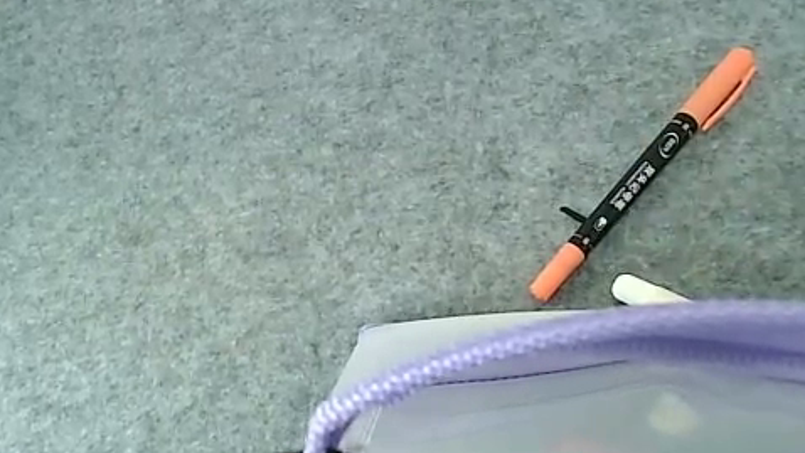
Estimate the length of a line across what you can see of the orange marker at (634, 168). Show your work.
Real size ~ 10.2 cm
Endpoints: (552, 256), (748, 49)
Size in pixels = sqrt((748 - 552)**2 + (256 - 49)**2) = 285 px
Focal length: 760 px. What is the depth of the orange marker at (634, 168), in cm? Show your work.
Distance from the camera = focal length * real size / size in pixels = 760 * 10.2 / 285 = 27.2 cm
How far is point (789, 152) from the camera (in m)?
0.275
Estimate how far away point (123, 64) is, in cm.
30.2
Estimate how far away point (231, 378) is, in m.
0.285
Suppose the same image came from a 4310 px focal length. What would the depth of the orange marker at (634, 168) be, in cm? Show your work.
Distance from the camera = focal length * real size / size in pixels = 4310 * 10.2 / 285 = 154.3 cm
